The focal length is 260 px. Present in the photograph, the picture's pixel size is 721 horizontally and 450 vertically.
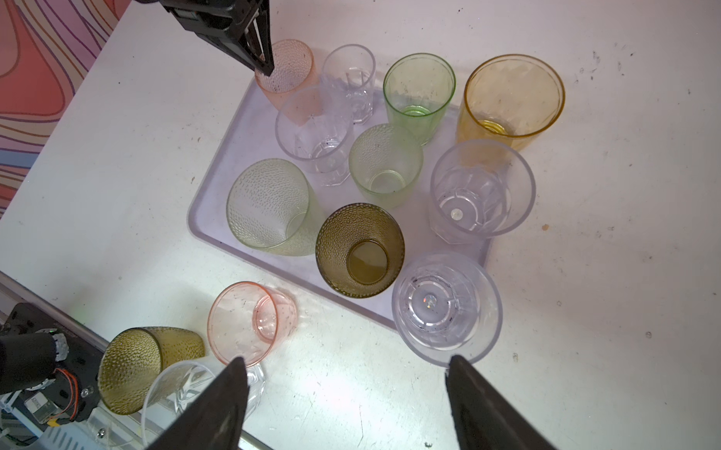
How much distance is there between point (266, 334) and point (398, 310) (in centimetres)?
17.5

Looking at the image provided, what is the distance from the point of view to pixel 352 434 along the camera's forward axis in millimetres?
278

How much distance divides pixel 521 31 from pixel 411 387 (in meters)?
0.45

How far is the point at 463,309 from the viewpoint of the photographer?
10.69 inches

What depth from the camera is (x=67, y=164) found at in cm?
41.4

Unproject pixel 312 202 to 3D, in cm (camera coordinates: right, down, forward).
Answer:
(-4.2, -1.8, 22.1)

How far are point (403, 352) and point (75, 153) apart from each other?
1.995 ft

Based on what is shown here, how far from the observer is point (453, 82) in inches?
10.63

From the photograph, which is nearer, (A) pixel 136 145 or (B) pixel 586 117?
(B) pixel 586 117

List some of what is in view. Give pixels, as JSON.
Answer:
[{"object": "clear glass", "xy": [444, 309]}]

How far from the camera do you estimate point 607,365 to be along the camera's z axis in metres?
0.27

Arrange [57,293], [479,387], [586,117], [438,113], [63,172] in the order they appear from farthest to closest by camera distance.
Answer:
1. [63,172]
2. [57,293]
3. [586,117]
4. [438,113]
5. [479,387]

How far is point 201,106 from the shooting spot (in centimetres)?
40.6

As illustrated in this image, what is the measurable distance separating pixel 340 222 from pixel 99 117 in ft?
1.68

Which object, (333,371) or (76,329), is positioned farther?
(76,329)

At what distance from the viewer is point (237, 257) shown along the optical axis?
332mm

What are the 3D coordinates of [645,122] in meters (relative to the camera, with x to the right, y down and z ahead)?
(0.327, -0.110, 0.321)

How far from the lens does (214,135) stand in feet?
1.28
